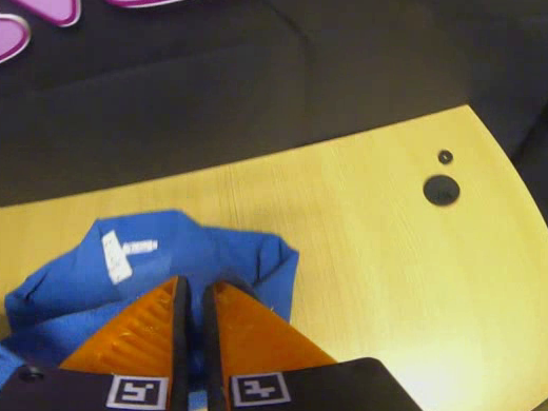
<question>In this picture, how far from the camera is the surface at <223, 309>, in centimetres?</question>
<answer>11.8 cm</answer>
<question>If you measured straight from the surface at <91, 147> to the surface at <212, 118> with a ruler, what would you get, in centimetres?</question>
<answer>18.0 cm</answer>
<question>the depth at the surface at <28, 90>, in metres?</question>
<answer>0.289 m</answer>
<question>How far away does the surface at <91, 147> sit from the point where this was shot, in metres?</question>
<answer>0.414 m</answer>
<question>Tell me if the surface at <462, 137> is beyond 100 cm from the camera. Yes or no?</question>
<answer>No</answer>
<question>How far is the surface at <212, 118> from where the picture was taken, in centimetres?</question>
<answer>41.3 cm</answer>
